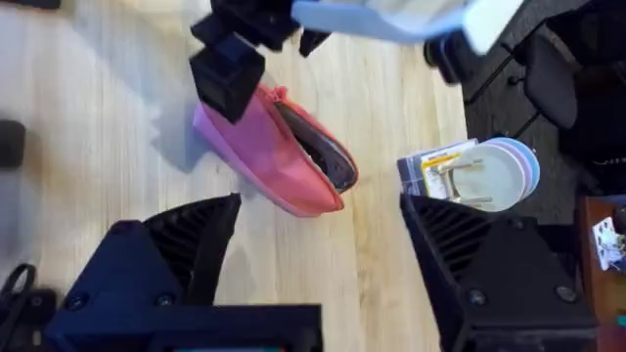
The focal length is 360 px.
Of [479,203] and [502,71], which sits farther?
[502,71]

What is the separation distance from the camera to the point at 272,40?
0.247 metres

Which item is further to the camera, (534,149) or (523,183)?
(534,149)

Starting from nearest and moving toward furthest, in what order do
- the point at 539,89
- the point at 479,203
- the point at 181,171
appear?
the point at 181,171
the point at 479,203
the point at 539,89

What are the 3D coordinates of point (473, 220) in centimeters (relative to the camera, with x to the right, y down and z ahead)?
(6.4, 2.0, 14.6)

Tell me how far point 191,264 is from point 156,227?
2.6 cm

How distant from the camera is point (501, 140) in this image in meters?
0.603

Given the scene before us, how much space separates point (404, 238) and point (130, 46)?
499 millimetres

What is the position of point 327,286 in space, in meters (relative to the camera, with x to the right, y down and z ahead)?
(0.015, 0.172, 0.529)

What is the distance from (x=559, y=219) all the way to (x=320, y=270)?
2761mm

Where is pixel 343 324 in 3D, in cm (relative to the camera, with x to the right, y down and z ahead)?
(4.0, 23.0, 53.5)

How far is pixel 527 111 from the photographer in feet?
8.455

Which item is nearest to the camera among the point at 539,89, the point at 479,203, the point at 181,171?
the point at 181,171

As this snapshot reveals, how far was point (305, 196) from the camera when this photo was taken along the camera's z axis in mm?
463

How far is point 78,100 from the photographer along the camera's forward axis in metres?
0.397

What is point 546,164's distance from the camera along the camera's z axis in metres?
2.628

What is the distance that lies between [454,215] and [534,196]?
2752mm

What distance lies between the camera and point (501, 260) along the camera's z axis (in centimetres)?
12.0

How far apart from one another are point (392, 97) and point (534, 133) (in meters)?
2.422

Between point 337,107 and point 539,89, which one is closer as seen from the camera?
point 337,107

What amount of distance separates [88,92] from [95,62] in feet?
0.122

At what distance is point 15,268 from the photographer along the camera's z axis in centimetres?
35.0

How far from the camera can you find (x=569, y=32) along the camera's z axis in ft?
6.115
